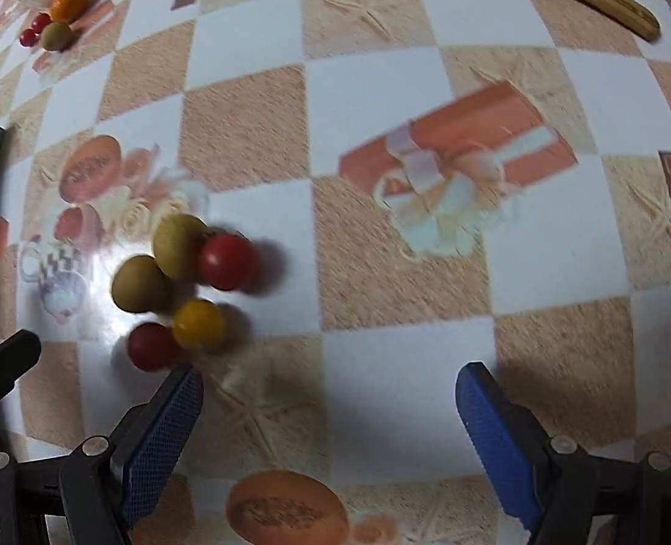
Q1. Where along the depth axis is the spot at pixel (616, 241), counting from the camera?
A1. Roughly 12.9 cm.

Q2. Please tell me the depth of the spot at pixel (584, 457) as seen from the camera.
A2. Somewhere near 6.5 cm.

Q3. Estimate depth: the spot at pixel (356, 201).
A3. 14.9 cm or so.

Q4. How far is the spot at pixel (584, 457) from the spot at pixel (442, 83)?
A4. Roughly 15.4 cm.

Q5. What's the camera depth reading for the spot at pixel (65, 468)?
A5. Roughly 5.9 cm from the viewpoint.

Q6. Camera distance of the spot at pixel (58, 246)?
A6. Roughly 17.3 cm from the viewpoint.

Q7. what is distance of the spot at pixel (506, 377) to the camera
A7. Looks like 13.0 cm.

Q8. Please tell me the depth of the spot at pixel (442, 83) as seen from the camera.
A8. Approximately 15.1 cm.

